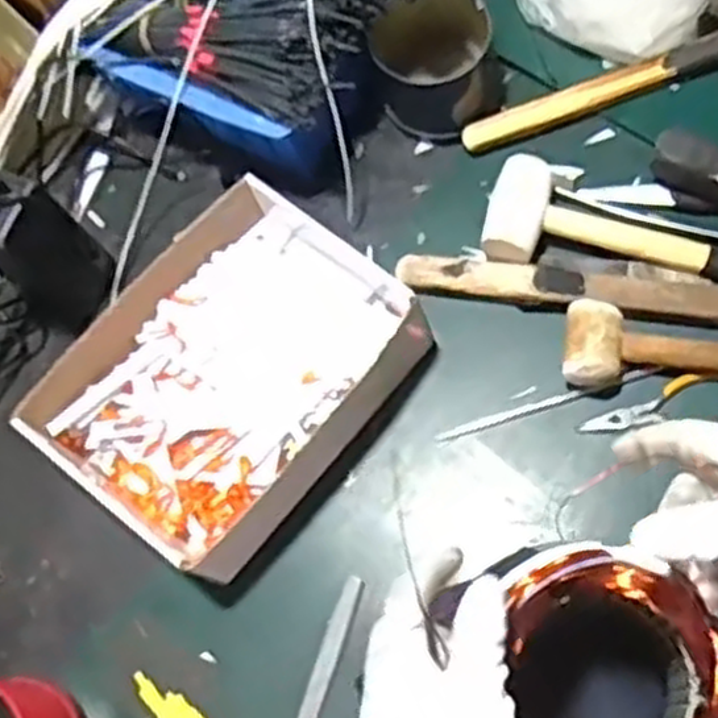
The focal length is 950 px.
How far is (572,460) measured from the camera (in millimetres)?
697

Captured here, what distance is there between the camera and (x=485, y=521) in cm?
69.9

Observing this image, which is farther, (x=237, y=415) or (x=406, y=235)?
(x=406, y=235)

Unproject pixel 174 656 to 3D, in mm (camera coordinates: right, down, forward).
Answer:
(-124, 211, 702)

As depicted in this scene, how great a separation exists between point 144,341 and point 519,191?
11.99 inches

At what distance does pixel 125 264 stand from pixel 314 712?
38.3 cm

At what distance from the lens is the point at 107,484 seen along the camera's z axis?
71.8 cm

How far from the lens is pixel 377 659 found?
0.47m

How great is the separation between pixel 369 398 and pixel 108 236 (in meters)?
0.26

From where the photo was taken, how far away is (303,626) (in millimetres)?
699

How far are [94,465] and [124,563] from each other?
7.5cm

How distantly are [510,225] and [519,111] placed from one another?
0.369 feet

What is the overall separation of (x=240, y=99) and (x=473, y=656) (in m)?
0.48

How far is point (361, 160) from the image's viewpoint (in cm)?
82.0

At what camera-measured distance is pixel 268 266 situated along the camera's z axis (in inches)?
29.75

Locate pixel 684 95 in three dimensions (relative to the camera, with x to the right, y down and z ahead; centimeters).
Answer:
(27.3, -22.1, 77.4)

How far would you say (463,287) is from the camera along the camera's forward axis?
744 millimetres

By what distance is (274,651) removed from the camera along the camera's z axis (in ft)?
2.27

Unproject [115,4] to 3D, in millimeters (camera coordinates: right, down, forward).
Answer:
(-175, -268, 799)
